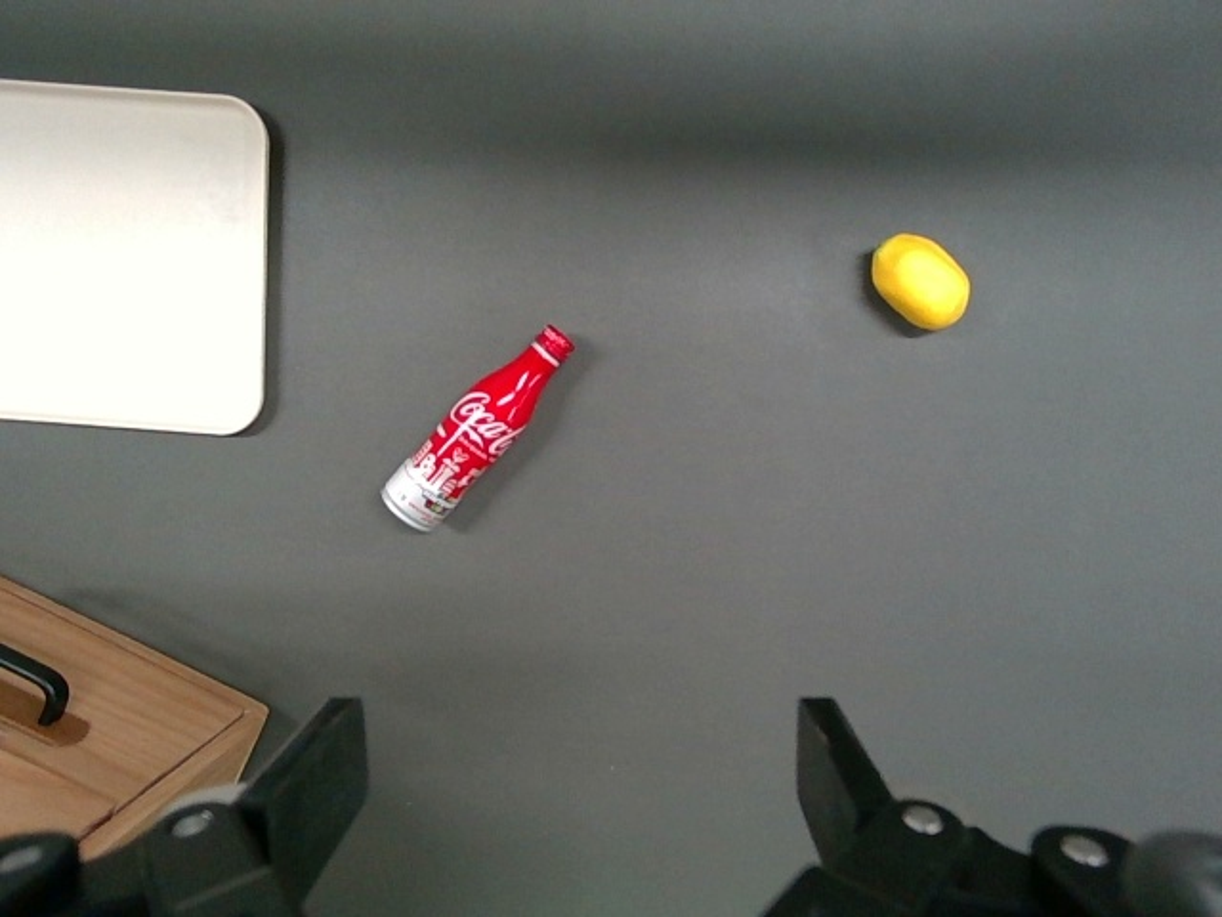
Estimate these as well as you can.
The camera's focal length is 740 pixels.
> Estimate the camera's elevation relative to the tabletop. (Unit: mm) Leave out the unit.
607
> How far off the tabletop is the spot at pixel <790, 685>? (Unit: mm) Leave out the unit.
0
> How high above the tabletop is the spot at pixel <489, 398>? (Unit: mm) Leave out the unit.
41
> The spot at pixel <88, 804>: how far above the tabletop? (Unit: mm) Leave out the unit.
174
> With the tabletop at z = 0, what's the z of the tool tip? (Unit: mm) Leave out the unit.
459
